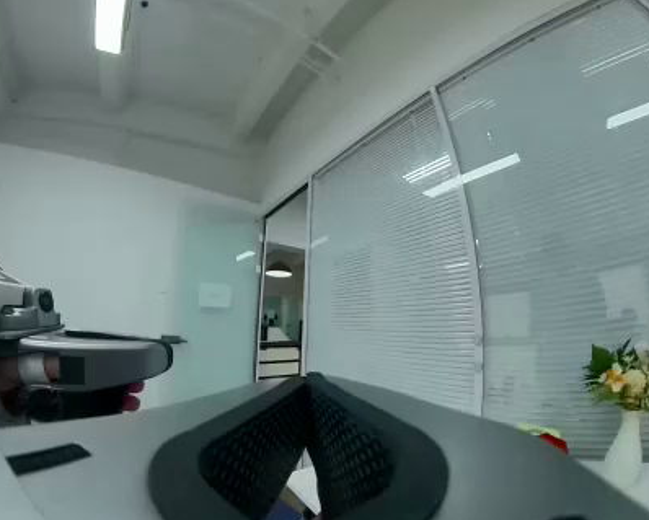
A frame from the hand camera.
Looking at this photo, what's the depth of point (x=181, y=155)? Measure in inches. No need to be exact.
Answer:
89 inches
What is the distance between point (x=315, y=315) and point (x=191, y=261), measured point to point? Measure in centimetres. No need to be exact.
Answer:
133 centimetres
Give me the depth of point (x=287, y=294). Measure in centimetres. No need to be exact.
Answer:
275 centimetres
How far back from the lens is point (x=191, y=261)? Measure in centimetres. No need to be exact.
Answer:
210 centimetres
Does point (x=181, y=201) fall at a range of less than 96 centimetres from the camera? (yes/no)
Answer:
no
